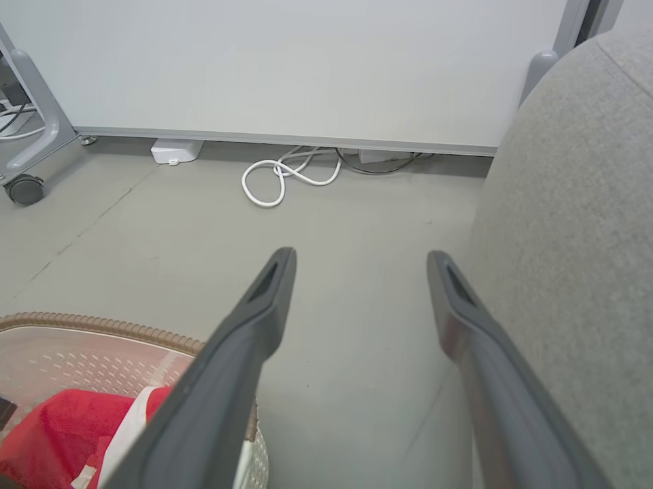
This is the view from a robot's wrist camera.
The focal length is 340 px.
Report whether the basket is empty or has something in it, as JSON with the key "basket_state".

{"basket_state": "has something in it"}

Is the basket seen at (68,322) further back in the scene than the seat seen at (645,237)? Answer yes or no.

Yes

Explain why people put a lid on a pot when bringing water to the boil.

A lid traps heat and steam, so the water boils sooner and uses less energy.

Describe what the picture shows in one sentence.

Two grey gripper fingers reach over a pale grey floor, with a basket holding red and white fabric at the lower left, a rounded grey upholstered piece on the right, and a white cable lying under a white panel on a wheeled frame.

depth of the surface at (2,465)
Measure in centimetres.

30 cm

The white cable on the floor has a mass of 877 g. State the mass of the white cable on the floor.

877 g

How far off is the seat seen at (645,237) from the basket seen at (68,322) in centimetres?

39 cm

